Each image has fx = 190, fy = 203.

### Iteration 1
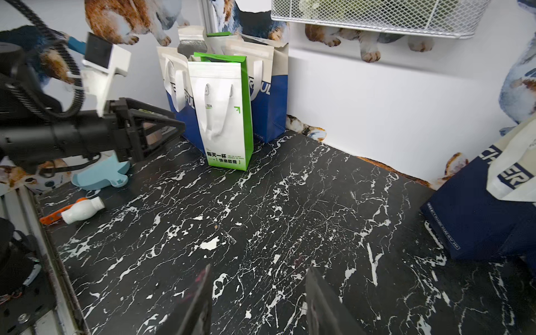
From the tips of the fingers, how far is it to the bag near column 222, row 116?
40.0cm


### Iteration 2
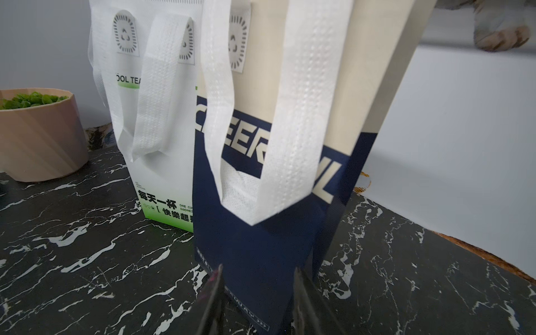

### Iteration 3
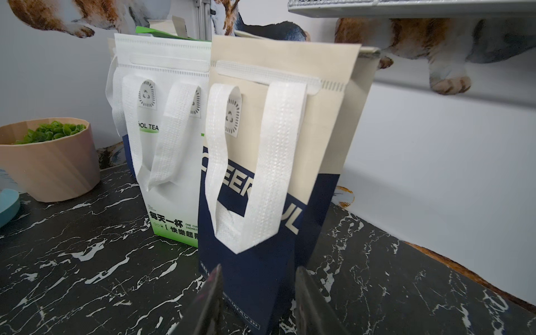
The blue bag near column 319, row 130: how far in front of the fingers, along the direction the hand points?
5.1cm

